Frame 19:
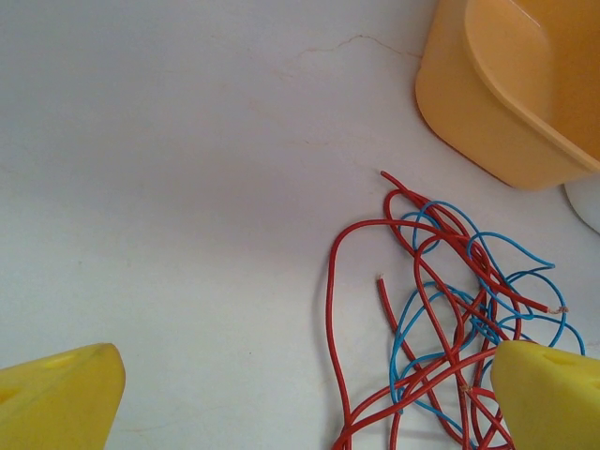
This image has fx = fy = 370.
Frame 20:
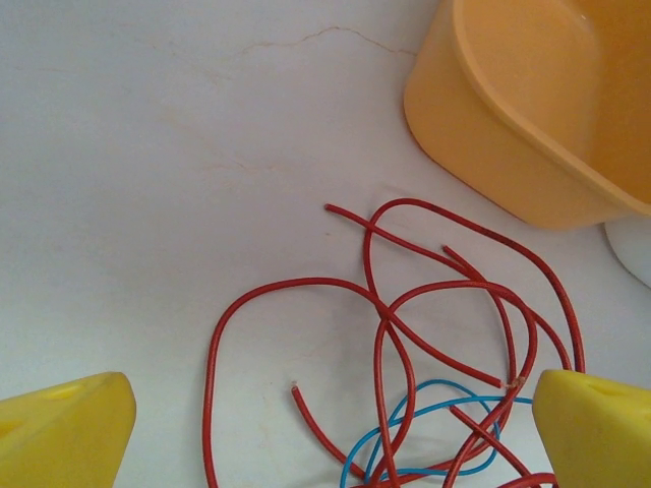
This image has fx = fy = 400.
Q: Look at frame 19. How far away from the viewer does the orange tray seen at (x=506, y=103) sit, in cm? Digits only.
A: 21.4
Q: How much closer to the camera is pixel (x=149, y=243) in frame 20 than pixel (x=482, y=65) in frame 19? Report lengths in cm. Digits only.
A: 5.0
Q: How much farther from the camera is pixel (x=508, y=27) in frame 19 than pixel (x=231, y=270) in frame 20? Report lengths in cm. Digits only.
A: 19.0
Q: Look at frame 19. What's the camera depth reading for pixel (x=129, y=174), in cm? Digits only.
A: 17.8
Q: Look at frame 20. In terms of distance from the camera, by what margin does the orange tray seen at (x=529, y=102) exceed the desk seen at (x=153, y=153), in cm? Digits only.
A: 10.5
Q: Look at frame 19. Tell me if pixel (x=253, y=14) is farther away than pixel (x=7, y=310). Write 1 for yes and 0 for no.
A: 1
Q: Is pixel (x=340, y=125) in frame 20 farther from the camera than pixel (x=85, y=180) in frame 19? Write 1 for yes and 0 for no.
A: 1
